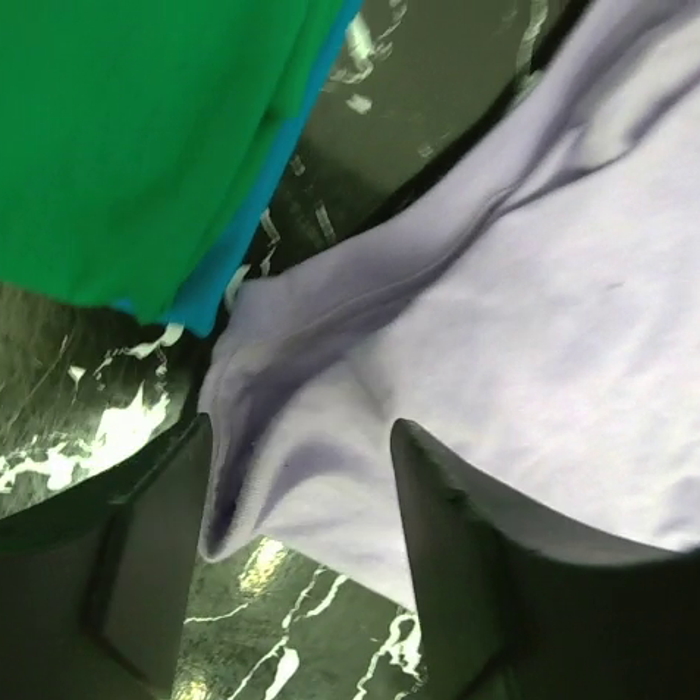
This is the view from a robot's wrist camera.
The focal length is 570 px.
Query: Estimate how far the cloth at pixel (x=562, y=311) sits to the left or right of the gripper tips. In centimeters, please.
Result: Taken left-right from the claw, the cloth at pixel (x=562, y=311) is located 8.6 centimetres right.
Query: What is the depth value of the cloth at pixel (x=562, y=311), in centimeters?
Result: The range from the camera to the cloth at pixel (x=562, y=311) is 19.0 centimetres.
